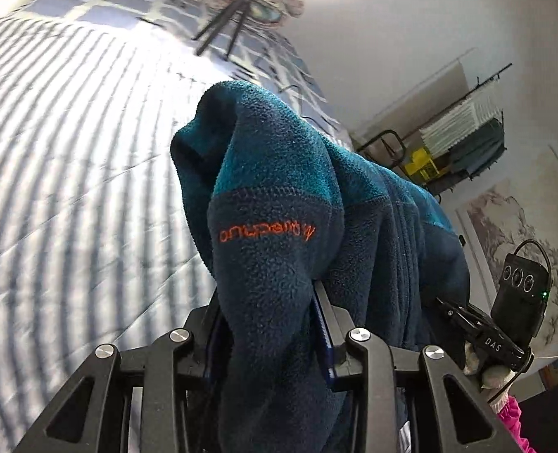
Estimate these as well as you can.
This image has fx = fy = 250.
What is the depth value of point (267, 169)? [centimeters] 8.3 cm.
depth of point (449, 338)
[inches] 7.6 in.
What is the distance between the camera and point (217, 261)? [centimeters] 8.2 cm.
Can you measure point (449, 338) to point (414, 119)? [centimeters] 254.4 cm.
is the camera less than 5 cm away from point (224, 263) No.
